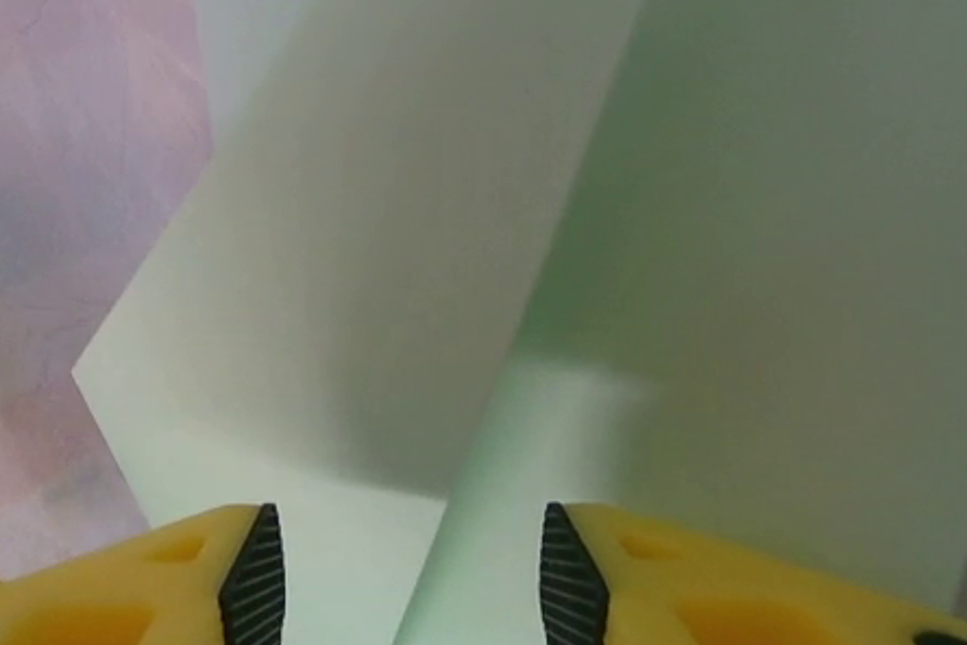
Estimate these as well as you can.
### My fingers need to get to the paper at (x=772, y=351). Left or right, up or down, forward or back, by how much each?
Right 3.3 cm, up 2.8 cm, back 0.3 cm

